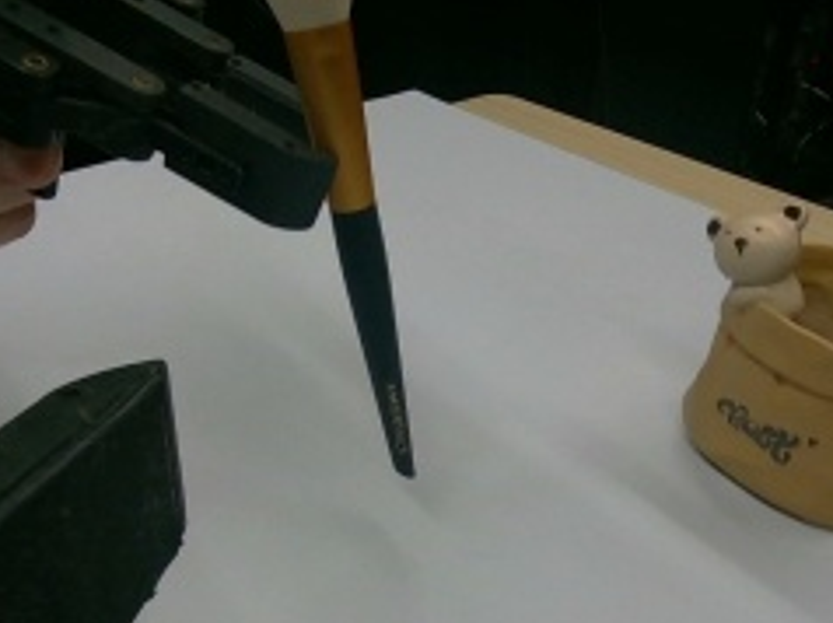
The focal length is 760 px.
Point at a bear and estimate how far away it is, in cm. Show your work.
Location: (757, 239)
Endpoints: (715, 260), (796, 260)
Size in the image = 796 - 715 = 81 px
Actual size ≈ 2.5 cm
Depth = focal length · actual size / size in the image = 760 · 2.5 / 81 = 23.5 cm
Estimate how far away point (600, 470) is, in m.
0.30
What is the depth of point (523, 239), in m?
0.46
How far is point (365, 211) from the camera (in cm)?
19.7
